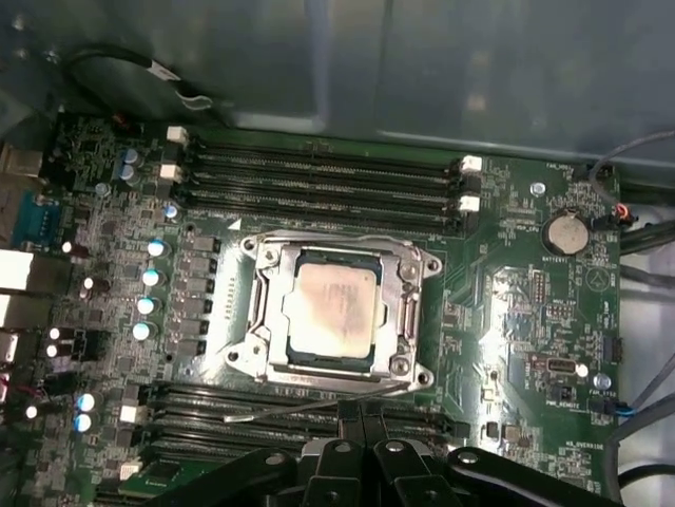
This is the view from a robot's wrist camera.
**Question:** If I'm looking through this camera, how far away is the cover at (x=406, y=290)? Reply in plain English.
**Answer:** It's about 0.206 m away.

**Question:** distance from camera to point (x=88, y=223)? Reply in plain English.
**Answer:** 0.217 m, roughly.

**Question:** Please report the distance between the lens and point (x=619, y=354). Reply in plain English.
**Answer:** It's roughly 0.200 m from the lens.

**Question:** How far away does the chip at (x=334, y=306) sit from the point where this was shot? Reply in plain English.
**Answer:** I'd estimate 0.202 m.

